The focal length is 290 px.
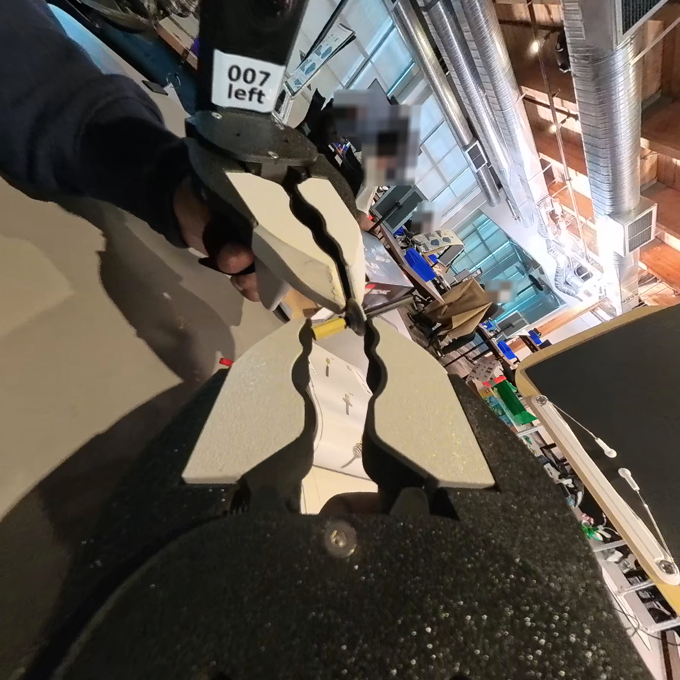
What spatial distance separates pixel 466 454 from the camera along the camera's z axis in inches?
2.72

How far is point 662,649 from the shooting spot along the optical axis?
3.903 feet

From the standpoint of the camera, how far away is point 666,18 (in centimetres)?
206.6

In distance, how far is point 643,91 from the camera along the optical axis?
2.88 m

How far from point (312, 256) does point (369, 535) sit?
11.1cm

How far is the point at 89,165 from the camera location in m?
0.20

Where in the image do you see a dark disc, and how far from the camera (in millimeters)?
[355,316], 129 millimeters

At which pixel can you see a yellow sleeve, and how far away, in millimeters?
(327, 327), 133 millimeters

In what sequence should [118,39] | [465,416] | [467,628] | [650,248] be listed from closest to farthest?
[467,628]
[465,416]
[118,39]
[650,248]

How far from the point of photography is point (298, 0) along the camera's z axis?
136 millimetres

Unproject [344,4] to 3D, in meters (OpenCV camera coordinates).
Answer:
(0.034, -2.768, 2.356)

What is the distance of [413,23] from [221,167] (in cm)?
724.8

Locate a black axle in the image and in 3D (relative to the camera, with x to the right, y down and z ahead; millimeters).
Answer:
[390, 304], at (26, -18, 149)

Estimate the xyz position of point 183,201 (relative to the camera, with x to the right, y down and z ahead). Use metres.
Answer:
(-0.111, -0.098, 0.202)

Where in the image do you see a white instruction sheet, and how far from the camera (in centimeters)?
(342, 404), 27.3 centimeters

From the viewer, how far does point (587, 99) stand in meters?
2.44

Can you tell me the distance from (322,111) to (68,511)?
4.62 meters

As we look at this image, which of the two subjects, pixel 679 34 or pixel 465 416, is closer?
pixel 465 416

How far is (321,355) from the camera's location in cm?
35.0

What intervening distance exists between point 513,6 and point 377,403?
19.627ft
